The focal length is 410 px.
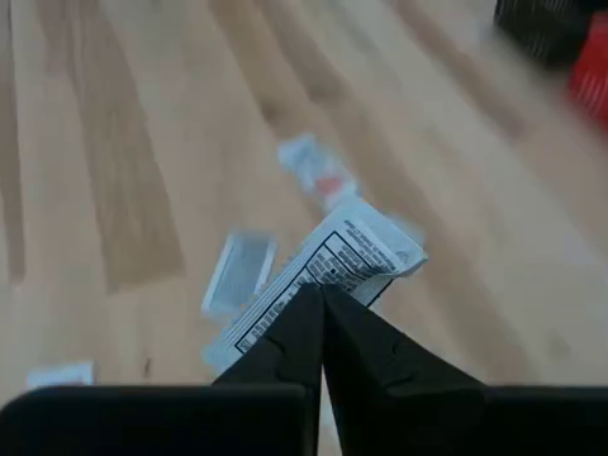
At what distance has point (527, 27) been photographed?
0.391m

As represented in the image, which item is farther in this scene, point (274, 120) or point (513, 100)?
point (513, 100)

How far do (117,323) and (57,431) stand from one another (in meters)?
0.210

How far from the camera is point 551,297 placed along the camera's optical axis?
0.262 metres

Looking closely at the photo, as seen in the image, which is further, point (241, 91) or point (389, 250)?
point (241, 91)

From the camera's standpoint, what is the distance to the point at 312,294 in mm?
98

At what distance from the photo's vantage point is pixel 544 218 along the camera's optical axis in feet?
0.969

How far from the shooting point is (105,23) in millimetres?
369

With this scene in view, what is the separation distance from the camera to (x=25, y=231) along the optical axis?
248 millimetres

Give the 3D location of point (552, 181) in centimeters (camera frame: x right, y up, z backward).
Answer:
(18.5, 3.4, -31.5)

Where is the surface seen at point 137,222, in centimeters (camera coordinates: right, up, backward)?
(-10.8, 0.4, -26.0)

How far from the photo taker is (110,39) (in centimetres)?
35.6

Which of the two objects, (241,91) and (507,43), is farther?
(507,43)

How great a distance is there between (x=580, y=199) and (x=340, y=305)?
0.293m

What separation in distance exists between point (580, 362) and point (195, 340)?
0.218 meters

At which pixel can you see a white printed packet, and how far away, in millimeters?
(347, 252), 103 millimeters

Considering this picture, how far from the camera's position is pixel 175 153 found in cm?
29.3

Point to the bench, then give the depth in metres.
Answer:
[79, 152], 0.285 metres

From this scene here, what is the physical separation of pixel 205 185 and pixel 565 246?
246mm
